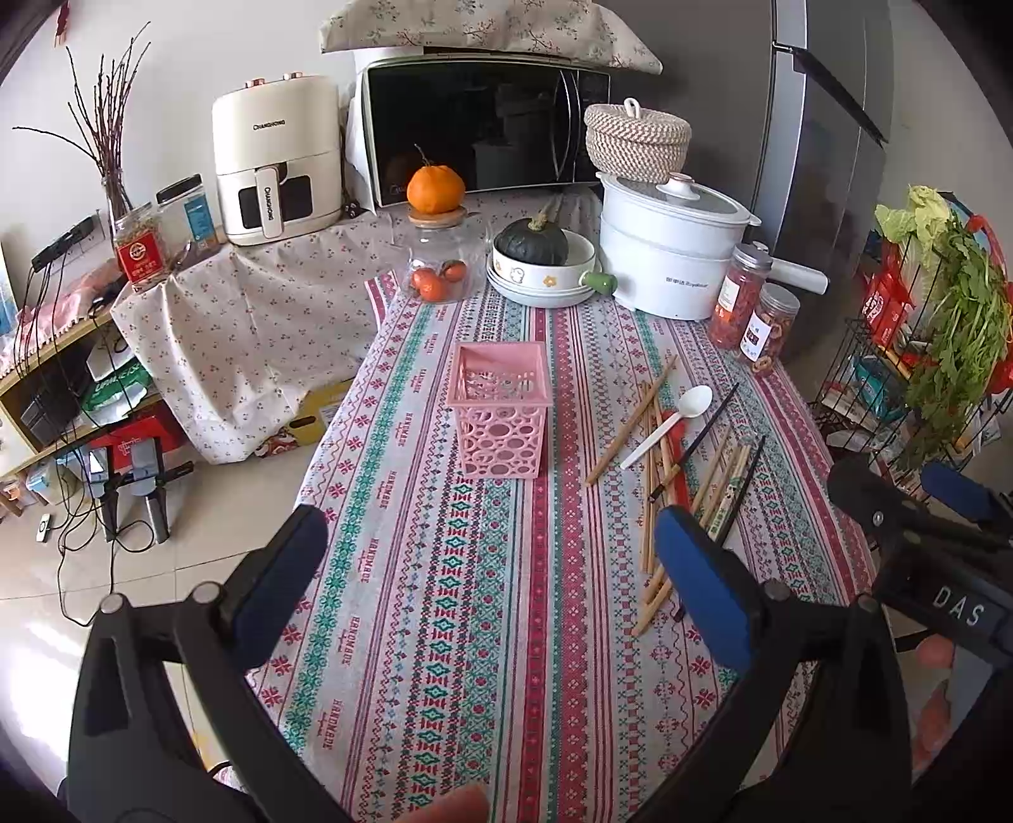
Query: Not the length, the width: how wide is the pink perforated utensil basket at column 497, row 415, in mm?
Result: 70
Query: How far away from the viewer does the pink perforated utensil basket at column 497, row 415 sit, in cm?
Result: 28.5
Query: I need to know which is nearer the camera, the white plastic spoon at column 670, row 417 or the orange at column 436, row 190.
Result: white plastic spoon
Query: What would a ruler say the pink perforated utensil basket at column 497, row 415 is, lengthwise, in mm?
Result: 118
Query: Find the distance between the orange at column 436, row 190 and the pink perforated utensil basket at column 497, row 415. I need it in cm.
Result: 34.5
